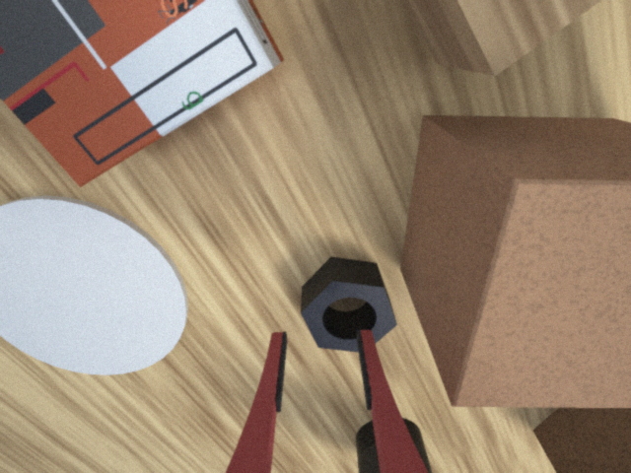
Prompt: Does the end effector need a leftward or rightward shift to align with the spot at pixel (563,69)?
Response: right

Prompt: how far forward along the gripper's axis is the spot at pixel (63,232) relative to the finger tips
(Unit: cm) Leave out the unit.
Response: 3.4

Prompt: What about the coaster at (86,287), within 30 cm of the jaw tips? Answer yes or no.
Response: yes

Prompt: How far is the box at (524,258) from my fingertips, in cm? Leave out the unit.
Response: 8.3

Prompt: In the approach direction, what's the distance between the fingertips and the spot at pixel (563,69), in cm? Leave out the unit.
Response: 3.6

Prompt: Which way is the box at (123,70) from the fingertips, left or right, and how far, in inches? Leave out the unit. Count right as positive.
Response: -2.1

